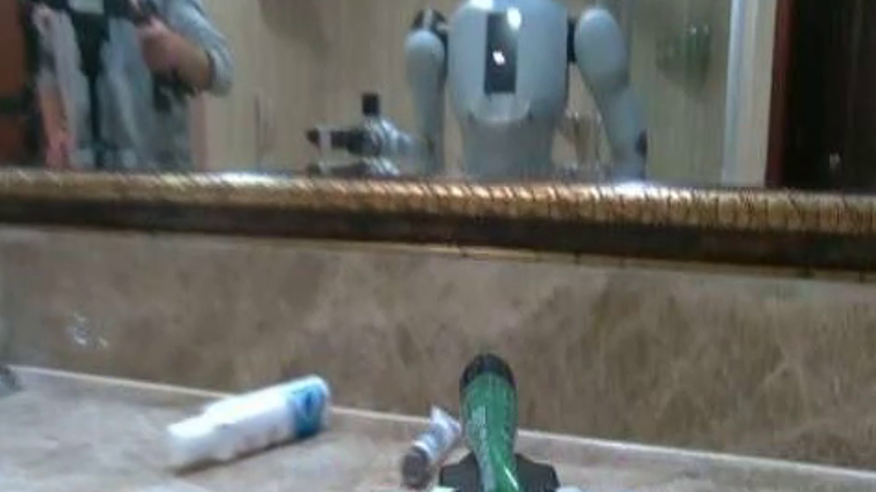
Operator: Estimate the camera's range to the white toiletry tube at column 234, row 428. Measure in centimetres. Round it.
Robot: 50 cm
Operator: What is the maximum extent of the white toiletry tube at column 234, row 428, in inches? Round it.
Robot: 5 in
